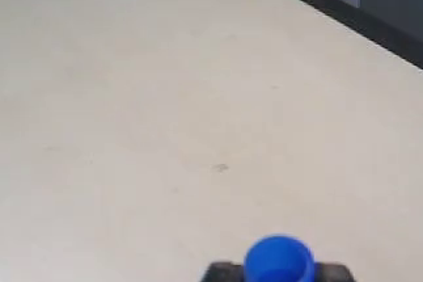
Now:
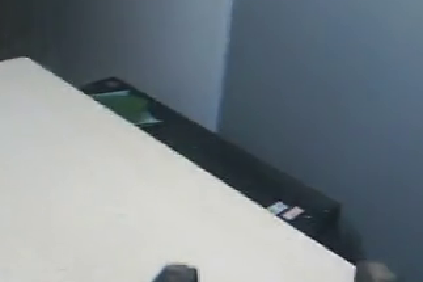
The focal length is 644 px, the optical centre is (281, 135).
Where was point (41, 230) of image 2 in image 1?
[187, 103]
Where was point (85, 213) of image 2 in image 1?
[236, 84]
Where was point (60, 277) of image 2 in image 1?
[215, 158]
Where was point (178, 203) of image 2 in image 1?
[345, 75]
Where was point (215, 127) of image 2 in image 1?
[357, 4]
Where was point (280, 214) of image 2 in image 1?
out of view
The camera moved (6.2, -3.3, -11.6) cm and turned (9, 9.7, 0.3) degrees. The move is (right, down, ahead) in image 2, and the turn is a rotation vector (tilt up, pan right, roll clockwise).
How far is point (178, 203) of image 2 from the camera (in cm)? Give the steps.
In image 1: (345, 75)
Lens distortion: small
With the camera's turn undone = (345, 75) rotated by (-9, -9.7, -0.3) degrees = (235, 177)
Disparity in x = 235 - 178 = 57 px
Pixels from centre = 235 - 281 = -46 px
Depth = (focal length × move right - pixels from centre × move ahead) / disparity = (644 × 6.2 - (-46) × (-11.6)) / 57 = (3992.8 - 533.6) / 57 = 3459.2 / 57 = 60.7 cm
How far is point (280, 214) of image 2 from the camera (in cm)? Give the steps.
In image 1: out of view, so can't triangulate
Depth by eye ≈ 93.6 cm
